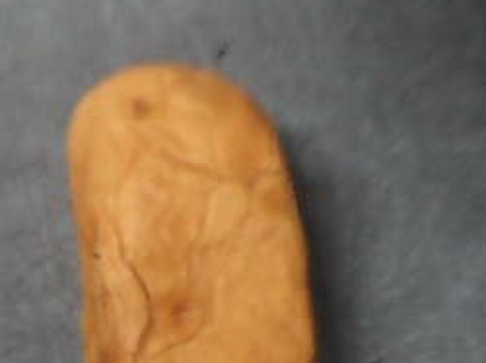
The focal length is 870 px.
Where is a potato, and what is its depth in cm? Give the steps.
Position in the image: (193, 278)
Edge pixels: (83, 281), (308, 262)
Apparent size = √((308 − 83)² + (281 − 262)²) = 226 px
Physical size ≈ 4.6 cm
Distance from the camera = focal length × physical size / apparent size = 870 × 4.6 / 226 = 17.7 cm
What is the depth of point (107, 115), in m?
0.19
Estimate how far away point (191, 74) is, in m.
0.20
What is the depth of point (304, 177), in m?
0.23
